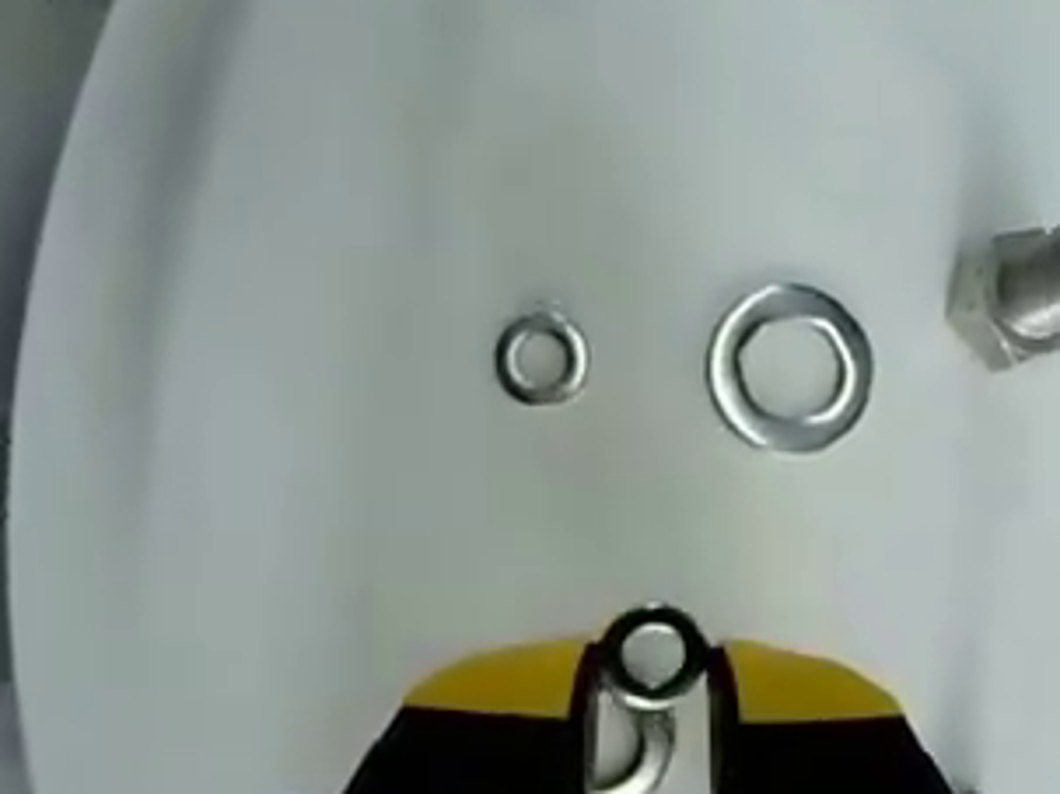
Along the camera's left-right direction, which way would the silver washer near column 781, row 302 have to move to get closer to the small washer near column 547, row 323: right or left? -> left
If I pad the canvas so the silver washer near column 781, row 302 ends up centred, which side needs the extra padding, right or left? -> right
If a sorter got both items wrong, which would it have put in the 'small' bin: the small washer near column 547, row 323 or the silver washer near column 781, row 302? -> the silver washer
